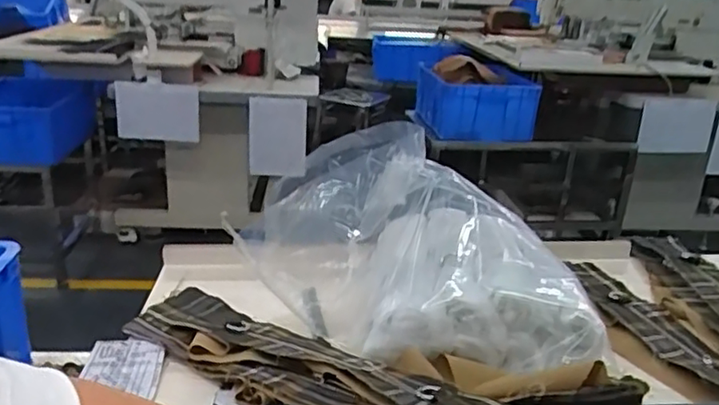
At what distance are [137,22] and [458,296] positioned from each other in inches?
80.04

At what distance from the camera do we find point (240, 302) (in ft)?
2.26

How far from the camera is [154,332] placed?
0.63m

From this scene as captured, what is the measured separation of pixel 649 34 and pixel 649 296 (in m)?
2.17

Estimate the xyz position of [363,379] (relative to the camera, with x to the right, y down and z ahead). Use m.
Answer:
(0.004, 0.147, 0.524)

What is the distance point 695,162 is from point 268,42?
1709mm

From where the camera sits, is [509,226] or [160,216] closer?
[509,226]

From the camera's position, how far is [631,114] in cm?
250.6

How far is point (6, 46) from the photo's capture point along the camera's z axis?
2.09 metres

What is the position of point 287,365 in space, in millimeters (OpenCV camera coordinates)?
(-63, 143, 557)

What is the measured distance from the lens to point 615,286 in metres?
0.74

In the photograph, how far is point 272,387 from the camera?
1.735 ft

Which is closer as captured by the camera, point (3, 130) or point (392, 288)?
point (392, 288)

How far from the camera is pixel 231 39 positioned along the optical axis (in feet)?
7.76

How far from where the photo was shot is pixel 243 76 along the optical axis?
222.6 centimetres

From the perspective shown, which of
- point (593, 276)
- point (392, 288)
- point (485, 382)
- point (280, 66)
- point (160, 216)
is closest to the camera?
point (485, 382)

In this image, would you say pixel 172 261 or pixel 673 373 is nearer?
pixel 673 373

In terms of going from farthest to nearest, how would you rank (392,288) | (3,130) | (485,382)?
1. (3,130)
2. (392,288)
3. (485,382)

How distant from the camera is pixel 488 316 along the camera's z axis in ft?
1.88

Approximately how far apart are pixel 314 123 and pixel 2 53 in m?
1.18

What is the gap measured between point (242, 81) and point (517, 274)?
5.948ft

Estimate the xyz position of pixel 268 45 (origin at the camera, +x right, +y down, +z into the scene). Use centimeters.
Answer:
(-32.0, -55.4, 222.9)

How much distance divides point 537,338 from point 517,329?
0.02 metres
